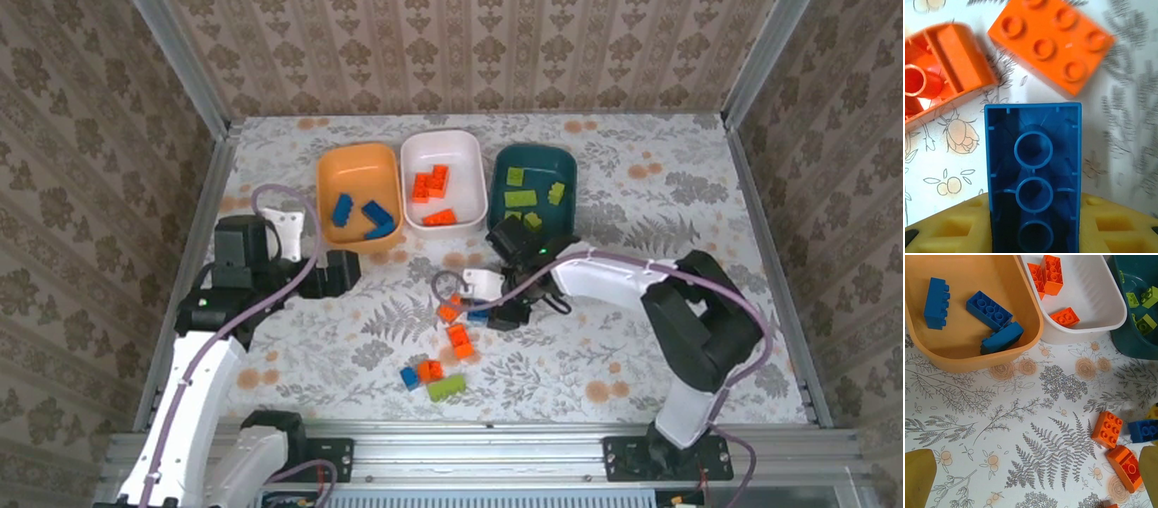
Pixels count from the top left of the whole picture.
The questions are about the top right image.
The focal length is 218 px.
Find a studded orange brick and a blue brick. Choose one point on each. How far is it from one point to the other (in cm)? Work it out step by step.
Studded orange brick: pixel (1052, 43), depth ≈ 9.2 cm
Blue brick: pixel (1033, 177), depth ≈ 7.3 cm
Difference in the image plane ≈ 5.2 cm
Depth difference = 9.2 − 7.3 = 1.9 cm
Straight-line distance = √(difference in the image plane² + depth difference²) = √(5.2² + 1.9²) = 5.5 cm
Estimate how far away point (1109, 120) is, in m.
0.114
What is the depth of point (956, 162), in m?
0.114
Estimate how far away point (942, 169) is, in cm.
11.4
